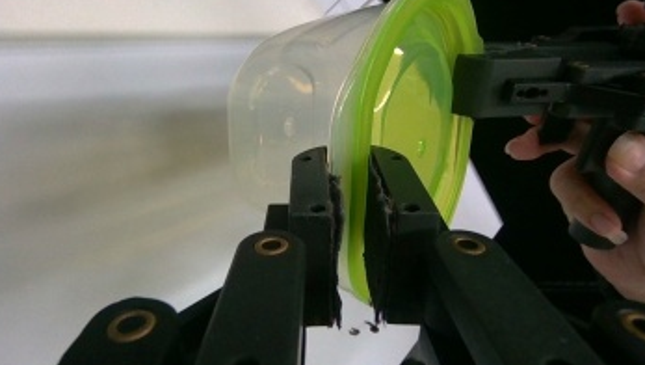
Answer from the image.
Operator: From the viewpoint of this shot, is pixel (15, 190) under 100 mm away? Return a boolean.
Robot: False
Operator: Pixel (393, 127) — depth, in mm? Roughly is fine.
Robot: Maybe 165 mm.
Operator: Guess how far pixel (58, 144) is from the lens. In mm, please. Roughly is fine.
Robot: 187 mm from the camera.
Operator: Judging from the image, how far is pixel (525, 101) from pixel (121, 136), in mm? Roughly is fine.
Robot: About 195 mm apart.
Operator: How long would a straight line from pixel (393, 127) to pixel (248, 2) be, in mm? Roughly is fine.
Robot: Somewhere around 203 mm.
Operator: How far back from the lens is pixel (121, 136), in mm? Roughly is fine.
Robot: 211 mm, roughly.
